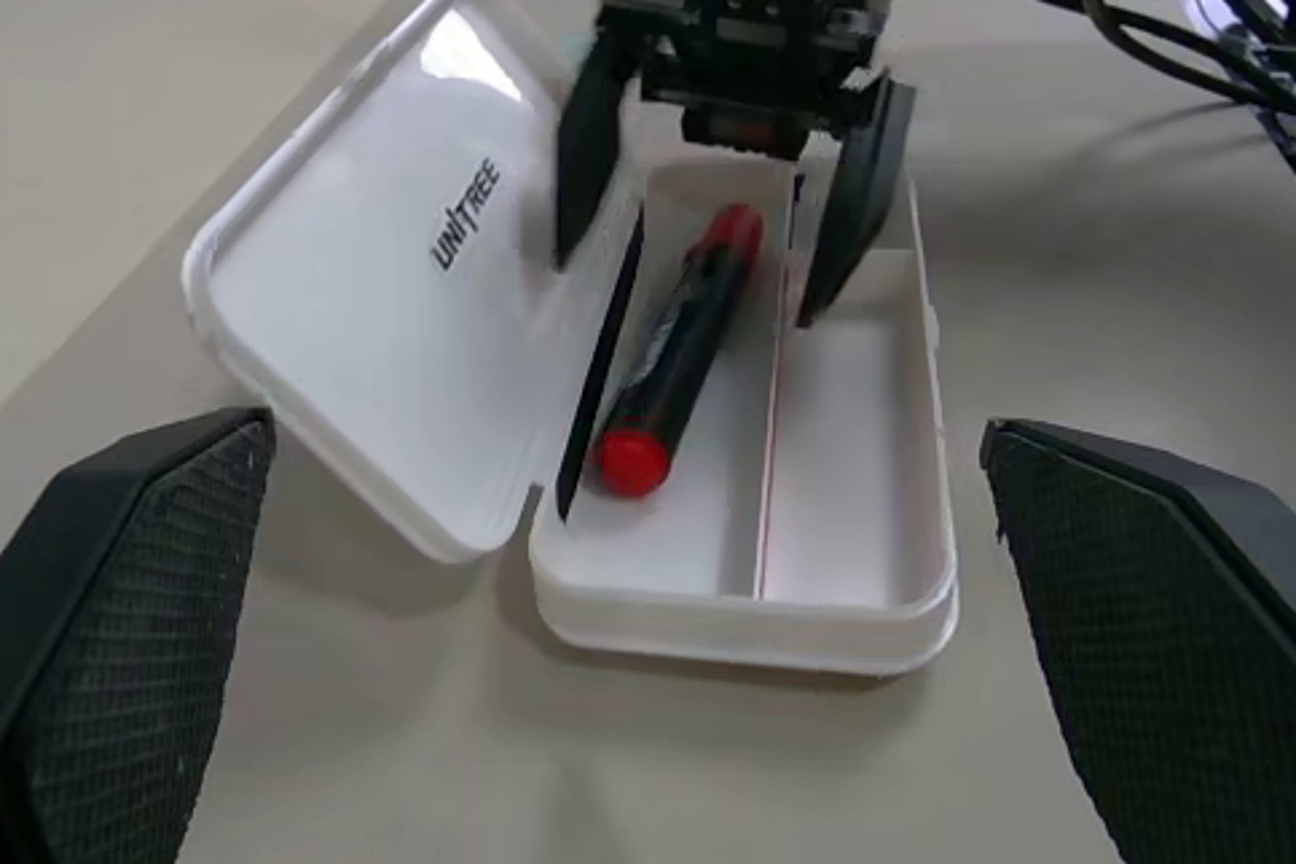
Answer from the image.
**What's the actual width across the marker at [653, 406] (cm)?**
1.7 cm

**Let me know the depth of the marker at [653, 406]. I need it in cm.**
25.2 cm

